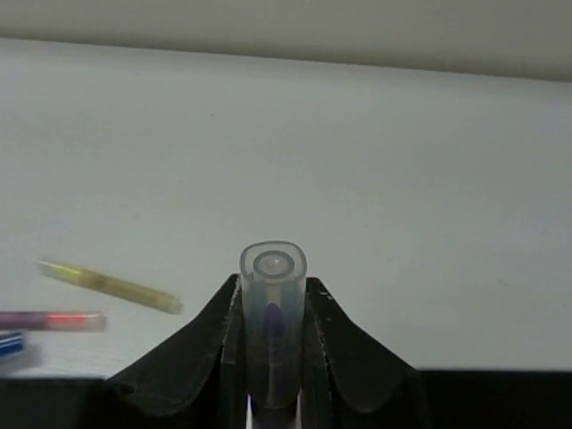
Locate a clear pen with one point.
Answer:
(273, 265)

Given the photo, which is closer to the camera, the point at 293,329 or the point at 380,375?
the point at 380,375

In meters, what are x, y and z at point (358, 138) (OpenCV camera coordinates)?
(0.067, -0.070, 0.516)

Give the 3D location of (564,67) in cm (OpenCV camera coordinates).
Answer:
(27.5, -14.6, 55.3)

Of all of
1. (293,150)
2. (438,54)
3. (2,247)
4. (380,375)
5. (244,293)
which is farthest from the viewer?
(438,54)

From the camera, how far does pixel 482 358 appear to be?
0.40 metres

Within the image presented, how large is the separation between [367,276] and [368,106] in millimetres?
186

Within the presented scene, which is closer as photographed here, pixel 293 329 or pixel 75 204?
pixel 293 329

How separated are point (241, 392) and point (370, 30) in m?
0.49

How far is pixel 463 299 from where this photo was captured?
1.382 ft

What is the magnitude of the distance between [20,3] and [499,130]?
1.624ft

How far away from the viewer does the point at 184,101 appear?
54.5 cm

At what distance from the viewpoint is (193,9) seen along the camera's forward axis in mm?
548

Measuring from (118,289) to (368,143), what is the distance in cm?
25.4

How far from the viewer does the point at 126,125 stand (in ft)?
1.73

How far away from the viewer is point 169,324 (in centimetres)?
41.0

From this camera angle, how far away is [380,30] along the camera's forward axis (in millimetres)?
544

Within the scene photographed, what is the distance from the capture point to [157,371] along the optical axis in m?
0.08
